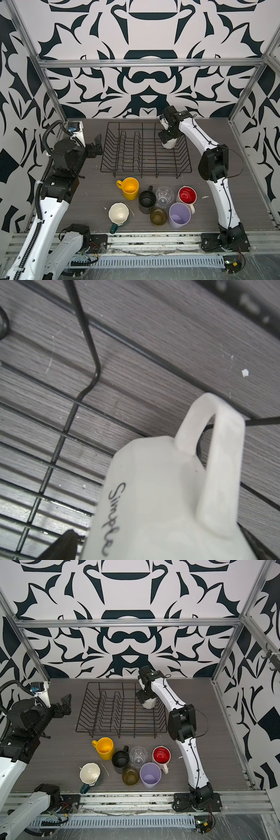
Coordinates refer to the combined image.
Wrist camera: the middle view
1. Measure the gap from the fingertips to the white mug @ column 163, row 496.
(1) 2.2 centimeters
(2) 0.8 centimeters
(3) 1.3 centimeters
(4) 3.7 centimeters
4
